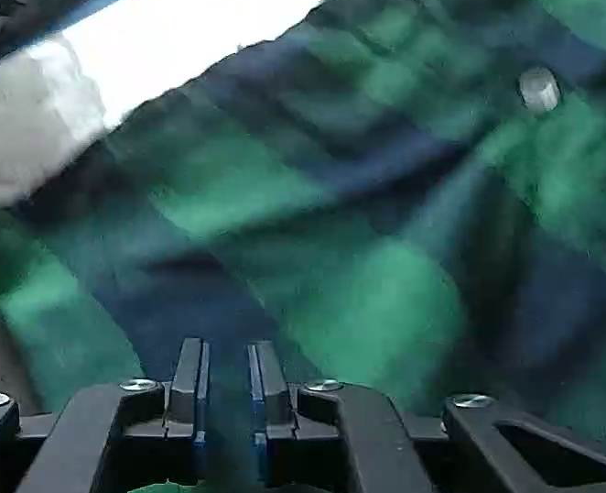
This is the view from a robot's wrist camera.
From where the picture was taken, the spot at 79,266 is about 21.1 centimeters away.
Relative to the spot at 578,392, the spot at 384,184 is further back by 5.8 centimeters.
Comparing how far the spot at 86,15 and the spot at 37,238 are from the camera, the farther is the spot at 86,15.
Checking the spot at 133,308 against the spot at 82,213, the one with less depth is the spot at 133,308.
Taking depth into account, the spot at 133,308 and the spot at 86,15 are 108.9 centimeters apart.
